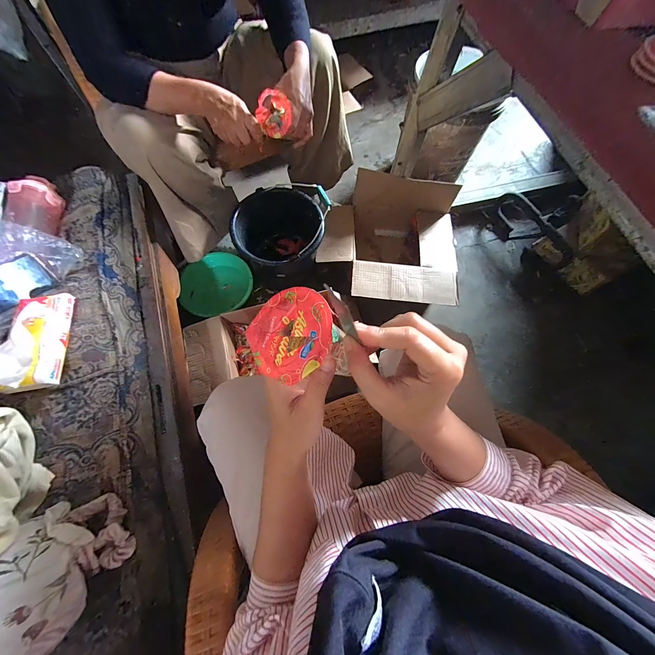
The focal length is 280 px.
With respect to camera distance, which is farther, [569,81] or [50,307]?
[50,307]

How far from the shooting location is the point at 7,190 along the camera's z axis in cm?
57.0

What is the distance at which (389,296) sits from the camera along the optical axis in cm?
82.8

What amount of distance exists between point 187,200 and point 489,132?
1392 mm

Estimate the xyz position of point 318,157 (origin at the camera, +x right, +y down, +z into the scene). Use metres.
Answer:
(-0.028, -0.499, 0.809)

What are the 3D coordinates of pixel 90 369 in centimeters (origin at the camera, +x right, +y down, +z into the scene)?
(-44.0, 7.8, 51.4)

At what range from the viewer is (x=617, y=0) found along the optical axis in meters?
0.332

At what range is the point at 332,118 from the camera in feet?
2.409

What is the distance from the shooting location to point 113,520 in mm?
419

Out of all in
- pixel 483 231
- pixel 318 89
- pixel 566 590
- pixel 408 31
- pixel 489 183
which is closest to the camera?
pixel 566 590

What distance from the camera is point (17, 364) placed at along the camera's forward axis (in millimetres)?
451

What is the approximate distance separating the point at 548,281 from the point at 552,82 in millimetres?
838

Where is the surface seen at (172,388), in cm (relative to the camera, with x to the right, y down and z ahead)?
(-31.7, 12.5, 56.4)

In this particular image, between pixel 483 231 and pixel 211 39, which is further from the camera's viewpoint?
pixel 483 231

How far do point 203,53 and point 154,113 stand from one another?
0.271 m

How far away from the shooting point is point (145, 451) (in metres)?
0.492

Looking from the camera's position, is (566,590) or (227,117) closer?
(566,590)

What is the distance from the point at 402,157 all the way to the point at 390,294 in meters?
0.404

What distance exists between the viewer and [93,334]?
535 mm

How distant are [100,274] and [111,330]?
13.5cm

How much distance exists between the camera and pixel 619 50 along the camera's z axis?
331 millimetres

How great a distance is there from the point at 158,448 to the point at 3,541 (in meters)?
0.195

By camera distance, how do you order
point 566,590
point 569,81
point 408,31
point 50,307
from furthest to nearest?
point 408,31 > point 50,307 > point 569,81 > point 566,590
